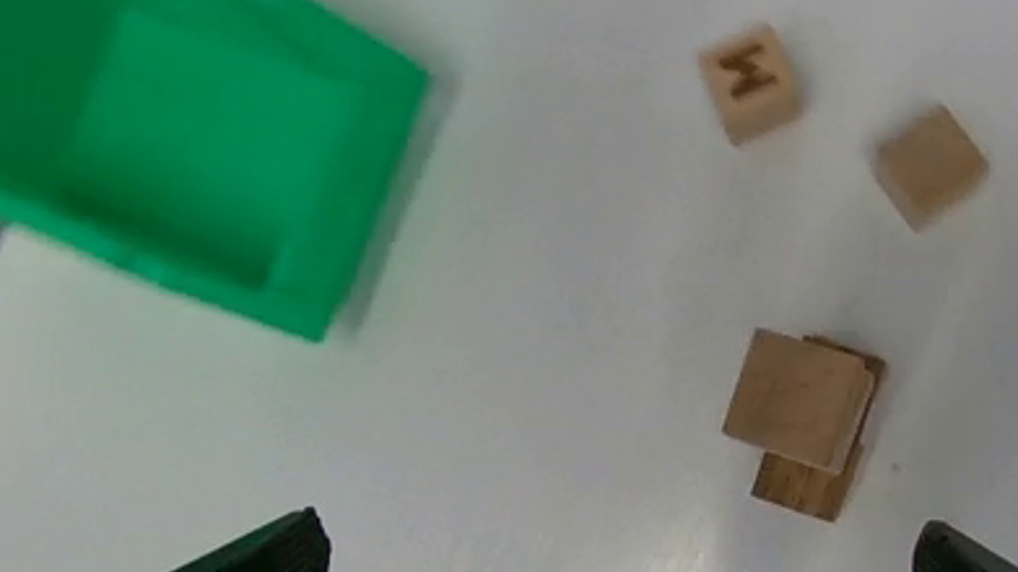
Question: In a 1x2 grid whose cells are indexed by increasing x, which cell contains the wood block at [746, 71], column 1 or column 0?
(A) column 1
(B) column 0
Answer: (A)

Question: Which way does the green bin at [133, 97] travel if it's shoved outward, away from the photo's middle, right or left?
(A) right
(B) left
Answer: (B)

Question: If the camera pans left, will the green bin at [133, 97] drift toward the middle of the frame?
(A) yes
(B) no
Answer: (A)

